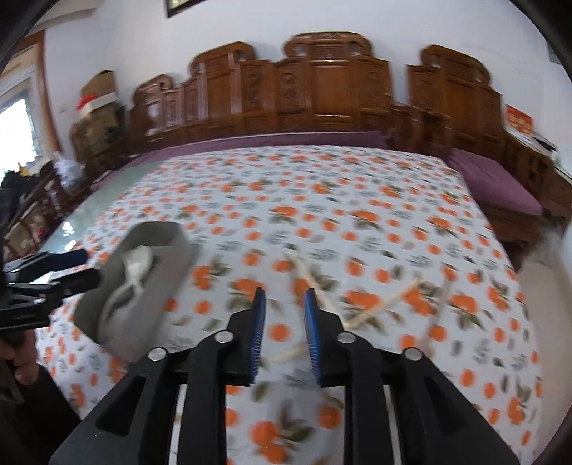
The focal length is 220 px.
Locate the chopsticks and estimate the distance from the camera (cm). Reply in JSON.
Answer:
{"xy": [385, 303], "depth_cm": 22.7}

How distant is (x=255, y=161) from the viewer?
1.907 ft

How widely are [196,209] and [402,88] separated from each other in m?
1.30

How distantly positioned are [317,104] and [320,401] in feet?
4.34

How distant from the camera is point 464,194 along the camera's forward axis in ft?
1.23

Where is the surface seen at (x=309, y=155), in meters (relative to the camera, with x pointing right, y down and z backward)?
(0.067, -0.238, -0.577)

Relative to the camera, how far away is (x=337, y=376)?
0.06 meters

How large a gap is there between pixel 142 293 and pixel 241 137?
4.035ft

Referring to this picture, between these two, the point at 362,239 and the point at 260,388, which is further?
the point at 362,239

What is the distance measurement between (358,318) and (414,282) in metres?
0.09

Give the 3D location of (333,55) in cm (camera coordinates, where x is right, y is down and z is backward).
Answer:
(27.6, -106.4, -90.8)

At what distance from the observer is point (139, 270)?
0.937 feet

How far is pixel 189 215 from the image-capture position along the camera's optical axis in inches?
16.31

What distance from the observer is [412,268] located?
0.847 ft

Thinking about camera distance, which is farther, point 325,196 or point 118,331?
point 325,196

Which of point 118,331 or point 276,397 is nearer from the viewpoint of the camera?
point 276,397

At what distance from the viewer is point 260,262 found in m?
0.30

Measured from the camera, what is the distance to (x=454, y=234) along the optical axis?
29.0 centimetres
